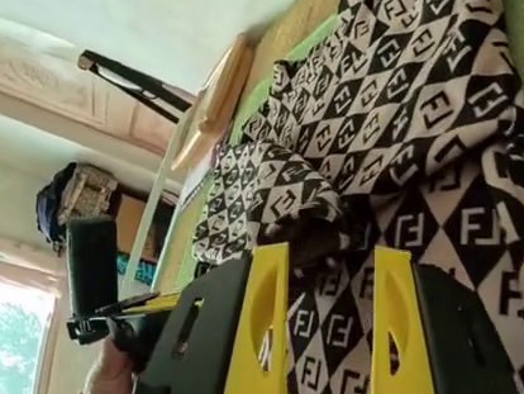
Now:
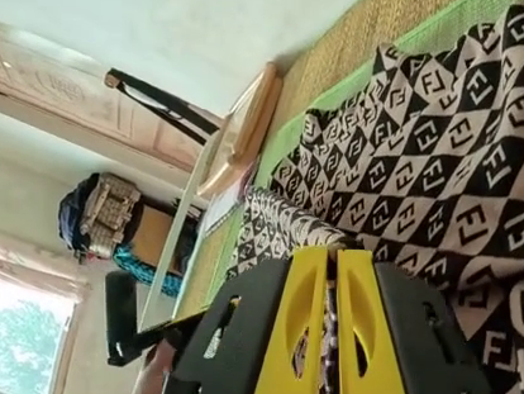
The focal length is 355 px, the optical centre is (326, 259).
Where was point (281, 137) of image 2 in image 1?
[252, 99]
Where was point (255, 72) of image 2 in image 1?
[226, 45]
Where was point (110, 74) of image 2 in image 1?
[84, 55]
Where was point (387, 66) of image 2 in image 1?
[352, 3]
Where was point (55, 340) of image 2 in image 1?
[38, 339]
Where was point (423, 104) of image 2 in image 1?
[386, 28]
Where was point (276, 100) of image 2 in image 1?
[248, 70]
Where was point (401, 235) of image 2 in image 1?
[367, 143]
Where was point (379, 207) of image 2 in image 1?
[345, 127]
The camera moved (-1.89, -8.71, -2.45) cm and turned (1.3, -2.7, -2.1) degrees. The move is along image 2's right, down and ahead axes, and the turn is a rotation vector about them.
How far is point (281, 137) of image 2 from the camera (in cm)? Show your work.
Same point in image 1: (252, 99)
Lens distortion: too large to triangulate
Estimated depth ~ 97.3 cm
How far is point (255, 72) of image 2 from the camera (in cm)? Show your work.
Same point in image 1: (226, 45)
Lens distortion: too large to triangulate
Estimated depth ~ 127.2 cm
